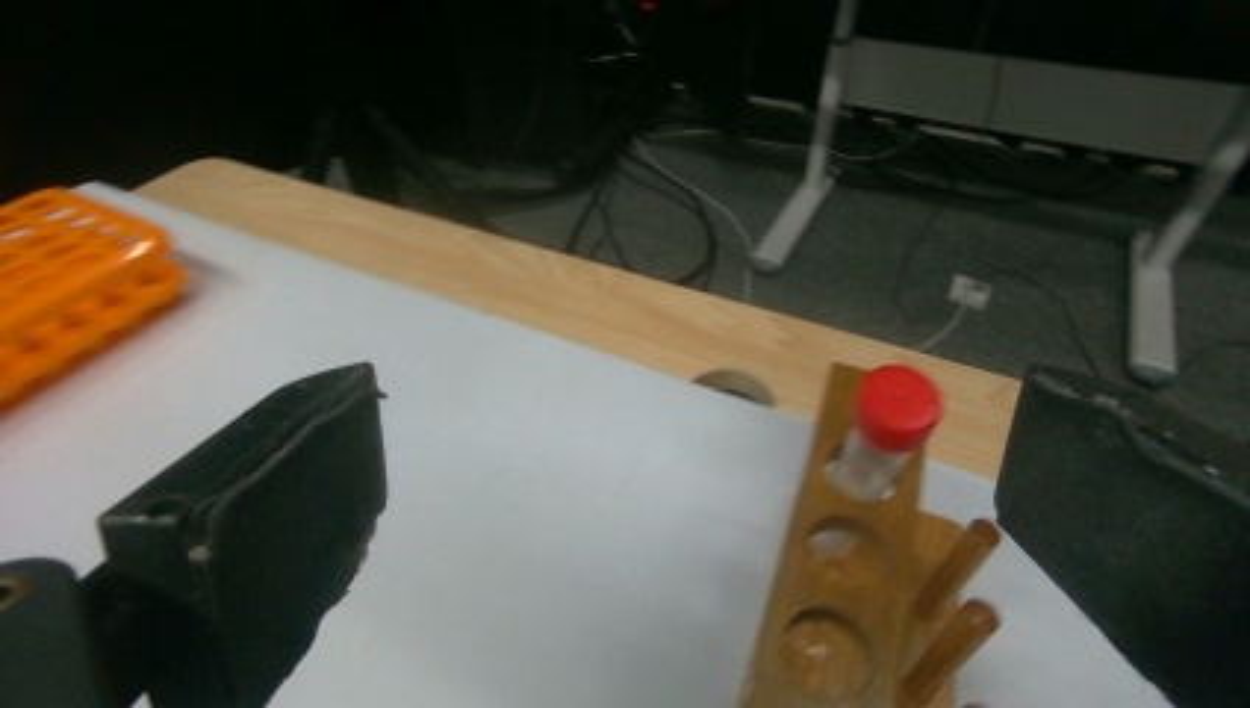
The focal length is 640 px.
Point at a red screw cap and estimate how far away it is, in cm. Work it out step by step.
Location: (897, 396)
Edge pixels: (856, 408), (938, 408)
Span in the image = 938 - 856 = 82 px
True span ≈ 2.0 cm
Depth = focal length · true span / span in the image = 640 · 2.0 / 82 = 15.6 cm
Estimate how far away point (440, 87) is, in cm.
146.1
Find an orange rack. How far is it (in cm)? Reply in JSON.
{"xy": [92, 275], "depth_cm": 35.0}
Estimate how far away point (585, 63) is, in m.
1.542
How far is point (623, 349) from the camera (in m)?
0.394
